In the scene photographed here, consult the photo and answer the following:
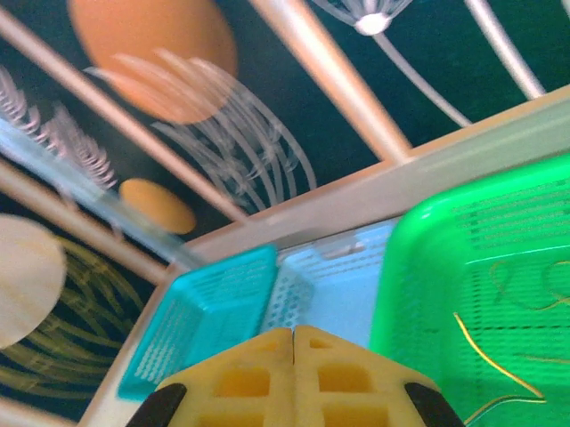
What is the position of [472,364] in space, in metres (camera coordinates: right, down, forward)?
(0.192, 0.150, 0.356)

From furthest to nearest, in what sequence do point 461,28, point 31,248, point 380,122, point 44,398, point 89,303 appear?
1. point 89,303
2. point 31,248
3. point 44,398
4. point 380,122
5. point 461,28

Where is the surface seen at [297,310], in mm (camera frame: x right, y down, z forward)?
(19, 148, 555)

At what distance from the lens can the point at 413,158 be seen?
475 mm

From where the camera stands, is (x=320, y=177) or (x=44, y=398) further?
(x=44, y=398)

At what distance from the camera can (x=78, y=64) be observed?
0.52 meters

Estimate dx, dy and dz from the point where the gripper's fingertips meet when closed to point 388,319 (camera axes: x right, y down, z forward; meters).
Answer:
(0.103, 0.069, 0.260)

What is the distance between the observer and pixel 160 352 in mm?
716

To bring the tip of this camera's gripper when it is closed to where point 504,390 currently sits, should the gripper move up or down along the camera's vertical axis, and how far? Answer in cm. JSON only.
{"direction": "down", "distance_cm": 12.7}

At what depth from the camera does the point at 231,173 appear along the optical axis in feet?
2.02

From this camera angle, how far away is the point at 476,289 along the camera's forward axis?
1.314 feet

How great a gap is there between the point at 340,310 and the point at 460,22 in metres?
0.39

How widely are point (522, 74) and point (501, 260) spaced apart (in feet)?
0.66

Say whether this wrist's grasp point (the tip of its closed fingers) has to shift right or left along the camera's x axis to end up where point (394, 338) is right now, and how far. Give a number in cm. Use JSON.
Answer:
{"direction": "right", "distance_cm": 10.6}

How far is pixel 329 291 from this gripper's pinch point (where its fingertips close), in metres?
0.49

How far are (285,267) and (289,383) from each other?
1.656 ft

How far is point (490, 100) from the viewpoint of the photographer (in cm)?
38.5

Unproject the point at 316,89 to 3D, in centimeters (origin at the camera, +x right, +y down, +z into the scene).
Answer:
(4.0, -16.0, 43.8)

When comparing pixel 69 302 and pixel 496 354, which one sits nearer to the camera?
pixel 496 354

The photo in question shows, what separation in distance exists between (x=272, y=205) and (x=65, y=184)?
0.46 m

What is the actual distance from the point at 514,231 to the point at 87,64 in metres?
0.61

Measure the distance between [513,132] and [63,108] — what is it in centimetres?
68.7

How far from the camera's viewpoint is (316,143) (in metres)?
0.51

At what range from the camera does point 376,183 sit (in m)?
0.53

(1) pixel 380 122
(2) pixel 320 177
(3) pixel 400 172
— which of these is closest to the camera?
(1) pixel 380 122

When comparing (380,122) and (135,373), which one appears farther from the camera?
(135,373)

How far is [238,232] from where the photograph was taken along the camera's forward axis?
76.0 centimetres
